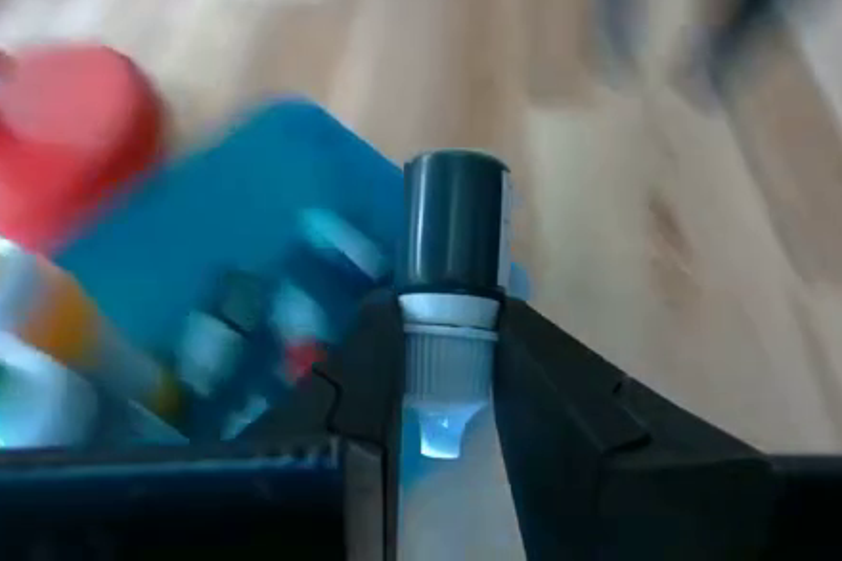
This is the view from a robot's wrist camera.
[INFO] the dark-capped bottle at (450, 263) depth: 4 inches
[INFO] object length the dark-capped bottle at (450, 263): 2 inches
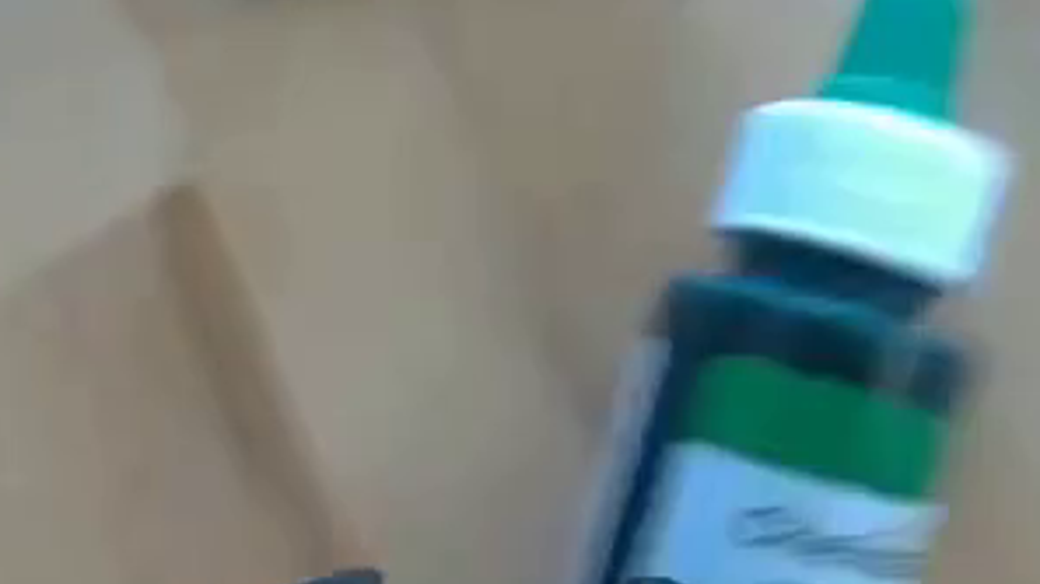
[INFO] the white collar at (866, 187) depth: 4 inches
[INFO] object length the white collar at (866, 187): 1 inch
